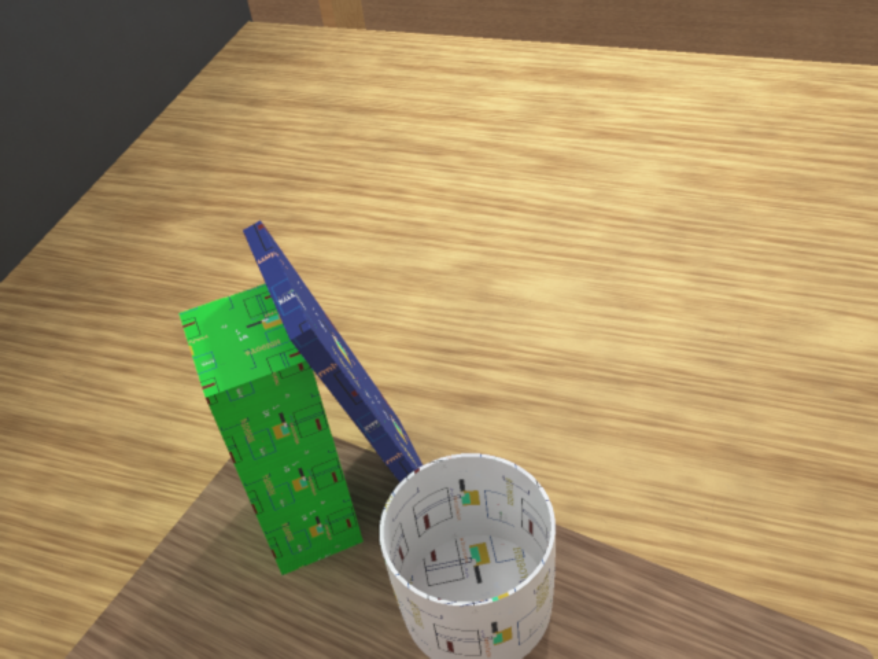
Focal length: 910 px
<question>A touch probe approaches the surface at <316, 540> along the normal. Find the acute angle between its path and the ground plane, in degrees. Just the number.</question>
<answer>0</answer>
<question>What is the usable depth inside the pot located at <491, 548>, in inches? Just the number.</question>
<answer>3.7</answer>
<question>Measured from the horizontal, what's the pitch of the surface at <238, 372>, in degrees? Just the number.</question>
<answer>0</answer>
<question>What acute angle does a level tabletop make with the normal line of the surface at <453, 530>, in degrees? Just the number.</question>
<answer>4</answer>
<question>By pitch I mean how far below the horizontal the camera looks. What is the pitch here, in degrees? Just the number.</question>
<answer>45</answer>
